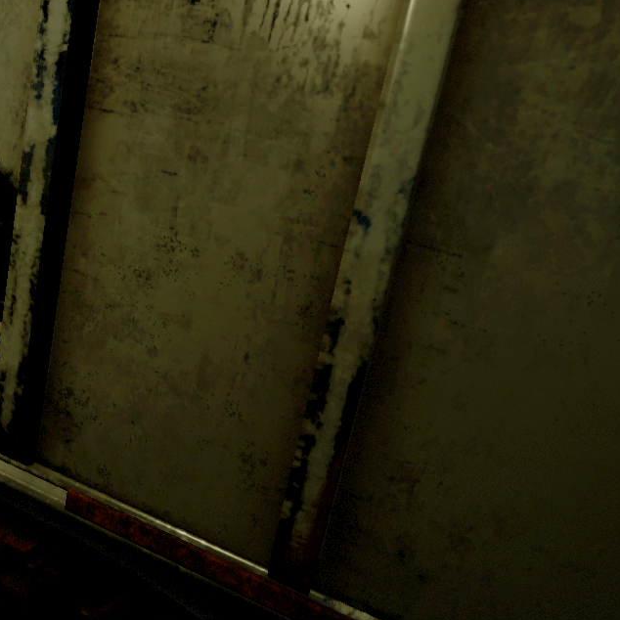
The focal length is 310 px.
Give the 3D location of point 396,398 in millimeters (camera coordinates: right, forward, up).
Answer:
(249, 900, -255)

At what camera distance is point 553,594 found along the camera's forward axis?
834mm

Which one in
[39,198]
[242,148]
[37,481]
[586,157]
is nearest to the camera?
[586,157]

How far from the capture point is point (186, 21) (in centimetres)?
98

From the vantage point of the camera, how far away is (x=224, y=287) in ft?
3.30

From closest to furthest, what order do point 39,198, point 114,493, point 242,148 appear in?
point 242,148 → point 39,198 → point 114,493

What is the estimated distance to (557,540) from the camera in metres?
0.82

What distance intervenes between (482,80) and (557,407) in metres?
0.86

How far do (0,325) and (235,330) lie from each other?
1903 millimetres

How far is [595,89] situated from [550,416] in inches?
31.8

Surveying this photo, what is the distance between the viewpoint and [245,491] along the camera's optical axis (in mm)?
1030

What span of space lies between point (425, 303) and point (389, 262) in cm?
17

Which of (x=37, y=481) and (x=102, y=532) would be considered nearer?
(x=102, y=532)

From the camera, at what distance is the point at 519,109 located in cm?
79

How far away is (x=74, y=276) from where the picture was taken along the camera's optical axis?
1.14 m

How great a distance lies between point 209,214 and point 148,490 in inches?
39.1

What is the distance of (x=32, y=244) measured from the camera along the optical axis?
1.08 meters

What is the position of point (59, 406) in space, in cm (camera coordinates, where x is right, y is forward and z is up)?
(-96, 120, -37)

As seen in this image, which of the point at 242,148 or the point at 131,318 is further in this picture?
the point at 131,318

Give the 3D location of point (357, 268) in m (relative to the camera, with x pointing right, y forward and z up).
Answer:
(0.13, 0.83, 0.11)

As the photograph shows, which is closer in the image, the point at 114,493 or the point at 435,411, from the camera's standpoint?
the point at 435,411

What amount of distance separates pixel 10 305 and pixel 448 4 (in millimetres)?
1612

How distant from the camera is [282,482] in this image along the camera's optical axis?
1.00 m
